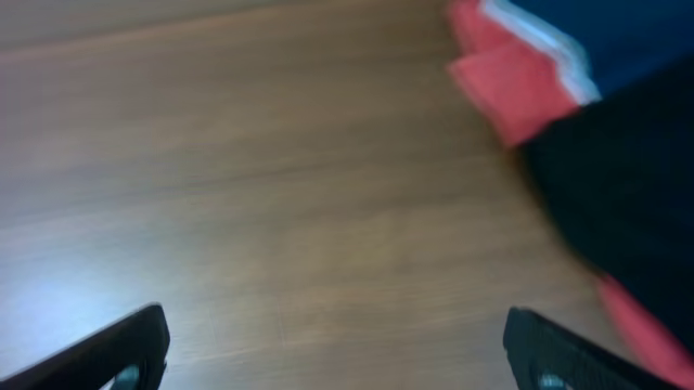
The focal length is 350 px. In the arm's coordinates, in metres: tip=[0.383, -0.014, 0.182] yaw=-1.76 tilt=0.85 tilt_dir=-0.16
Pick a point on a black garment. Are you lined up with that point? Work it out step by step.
Black garment: pixel (608, 158)
Where the gripper would land if it went straight down: (349, 341)
Error right in the image ~ 0.224 m
Error up in the image ~ 0.148 m
Image right, in the arm's axes = (cos(yaw), sin(yaw)) = (cos(-1.76), sin(-1.76)) = (-0.188, -0.982)
Image up, in the arm's axes = (-sin(yaw), cos(yaw)) = (0.982, -0.188)
Move = error right * image right + error up * image up = 0.224 * (-0.188, -0.982) + 0.148 * (0.982, -0.188) = (0.103, -0.248) m
Goal = tip + move = (0.383, -0.014) + (0.103, -0.248) = (0.486, -0.262) m
Distance to move = sqrt(0.103**2 + (-0.248)**2) = 0.269 m
Lined up (within 0.02 m)? 0.269 >= 0.02, so no
